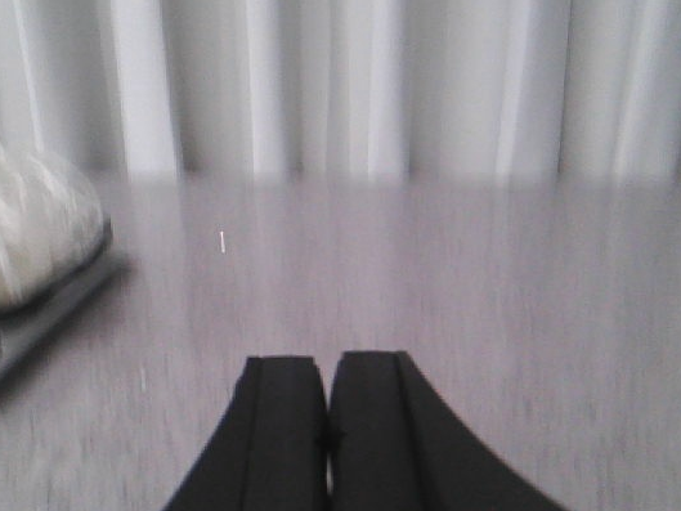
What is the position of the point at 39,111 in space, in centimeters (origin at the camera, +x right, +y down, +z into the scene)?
(-34.1, -16.3, 70.2)

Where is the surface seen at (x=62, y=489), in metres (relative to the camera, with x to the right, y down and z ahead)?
(-0.114, 0.096, 0.261)

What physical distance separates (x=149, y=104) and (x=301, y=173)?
18.7 centimetres

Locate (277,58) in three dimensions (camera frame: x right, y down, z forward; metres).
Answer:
(-0.068, -0.212, 0.674)

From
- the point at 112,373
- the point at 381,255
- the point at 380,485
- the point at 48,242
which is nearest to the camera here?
the point at 380,485

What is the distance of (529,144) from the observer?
2.278 ft

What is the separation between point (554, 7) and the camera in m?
0.642

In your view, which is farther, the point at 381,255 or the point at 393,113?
the point at 393,113

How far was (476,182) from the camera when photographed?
0.713 m

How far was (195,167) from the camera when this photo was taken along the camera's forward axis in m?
0.737

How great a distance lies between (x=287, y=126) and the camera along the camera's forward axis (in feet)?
2.313

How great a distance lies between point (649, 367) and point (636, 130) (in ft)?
1.333

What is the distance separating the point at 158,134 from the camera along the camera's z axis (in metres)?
0.709

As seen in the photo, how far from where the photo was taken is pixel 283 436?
85 millimetres

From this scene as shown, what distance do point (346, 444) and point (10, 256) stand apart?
0.312 metres

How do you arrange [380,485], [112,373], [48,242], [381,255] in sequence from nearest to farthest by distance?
[380,485], [112,373], [48,242], [381,255]

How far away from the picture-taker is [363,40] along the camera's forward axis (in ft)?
2.189

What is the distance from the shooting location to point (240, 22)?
2.229 feet

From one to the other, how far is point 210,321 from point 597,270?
0.282m

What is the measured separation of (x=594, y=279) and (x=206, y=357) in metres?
0.277

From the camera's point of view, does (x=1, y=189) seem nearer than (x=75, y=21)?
Yes

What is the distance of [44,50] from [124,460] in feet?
1.839
